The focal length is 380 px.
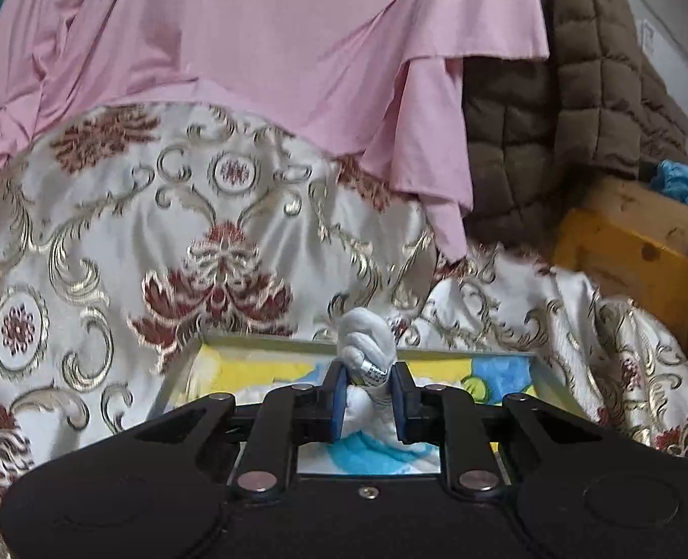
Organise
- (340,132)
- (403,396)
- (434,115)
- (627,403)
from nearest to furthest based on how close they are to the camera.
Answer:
(403,396) → (627,403) → (434,115) → (340,132)

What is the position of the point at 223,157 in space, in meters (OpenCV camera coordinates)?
(-0.148, -0.148, 0.427)

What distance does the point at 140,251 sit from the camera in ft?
1.076

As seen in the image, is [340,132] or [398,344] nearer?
[398,344]

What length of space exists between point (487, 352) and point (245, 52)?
70.9 cm

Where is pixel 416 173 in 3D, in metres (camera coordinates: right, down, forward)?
(0.108, -0.159, 0.548)

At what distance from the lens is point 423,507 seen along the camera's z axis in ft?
0.175

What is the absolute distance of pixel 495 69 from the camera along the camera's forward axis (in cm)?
53.3

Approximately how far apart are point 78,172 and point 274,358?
0.303 m

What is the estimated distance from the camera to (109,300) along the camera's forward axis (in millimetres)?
297

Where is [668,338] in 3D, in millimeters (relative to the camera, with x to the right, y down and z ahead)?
(370, 68, 311)

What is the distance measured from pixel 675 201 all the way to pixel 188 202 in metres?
0.639

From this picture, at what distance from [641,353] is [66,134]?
2.450 feet

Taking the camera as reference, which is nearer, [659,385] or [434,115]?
[659,385]

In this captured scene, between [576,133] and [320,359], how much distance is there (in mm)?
464

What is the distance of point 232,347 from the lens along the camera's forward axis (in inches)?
13.39

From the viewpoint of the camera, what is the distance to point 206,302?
35.1 cm

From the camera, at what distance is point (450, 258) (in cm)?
53.0

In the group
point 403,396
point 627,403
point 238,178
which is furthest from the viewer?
point 238,178

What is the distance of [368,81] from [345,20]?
16.6 centimetres

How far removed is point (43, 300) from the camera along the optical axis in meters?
0.258

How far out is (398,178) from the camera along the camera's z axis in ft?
1.850

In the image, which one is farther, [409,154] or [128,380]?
[409,154]
